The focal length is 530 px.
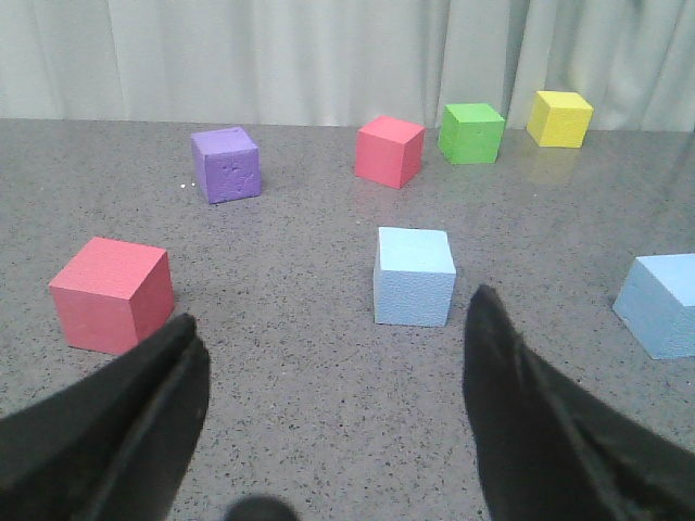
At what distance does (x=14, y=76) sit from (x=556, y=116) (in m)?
0.73

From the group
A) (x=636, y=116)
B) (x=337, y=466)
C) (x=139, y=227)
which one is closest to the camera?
(x=337, y=466)

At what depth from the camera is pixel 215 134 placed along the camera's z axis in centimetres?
59.0

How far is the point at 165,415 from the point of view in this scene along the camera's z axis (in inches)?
3.50

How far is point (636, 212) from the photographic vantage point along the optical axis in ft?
2.05

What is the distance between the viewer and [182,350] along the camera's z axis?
0.10 m

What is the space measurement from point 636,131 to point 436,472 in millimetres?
700

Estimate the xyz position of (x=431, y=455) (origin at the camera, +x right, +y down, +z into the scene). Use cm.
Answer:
(5.4, 14.3, 35.0)

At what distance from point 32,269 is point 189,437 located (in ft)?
1.49

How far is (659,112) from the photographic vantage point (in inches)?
32.45

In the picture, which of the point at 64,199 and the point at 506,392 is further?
the point at 64,199

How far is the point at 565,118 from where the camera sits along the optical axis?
73.9 centimetres

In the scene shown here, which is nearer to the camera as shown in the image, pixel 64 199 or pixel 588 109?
pixel 64 199

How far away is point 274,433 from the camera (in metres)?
0.35

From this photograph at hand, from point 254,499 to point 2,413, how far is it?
0.597 ft

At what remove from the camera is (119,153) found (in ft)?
2.19

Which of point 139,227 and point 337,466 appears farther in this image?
point 139,227

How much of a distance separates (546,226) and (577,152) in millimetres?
220

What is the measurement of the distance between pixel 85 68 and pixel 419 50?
17.60 inches

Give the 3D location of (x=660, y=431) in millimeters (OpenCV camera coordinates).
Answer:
(218, 136, 375)

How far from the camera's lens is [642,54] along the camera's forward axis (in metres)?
0.77

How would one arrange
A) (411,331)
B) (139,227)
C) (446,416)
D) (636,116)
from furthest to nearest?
1. (636,116)
2. (139,227)
3. (411,331)
4. (446,416)

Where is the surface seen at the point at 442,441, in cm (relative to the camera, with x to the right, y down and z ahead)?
(6.3, 13.7, 35.9)
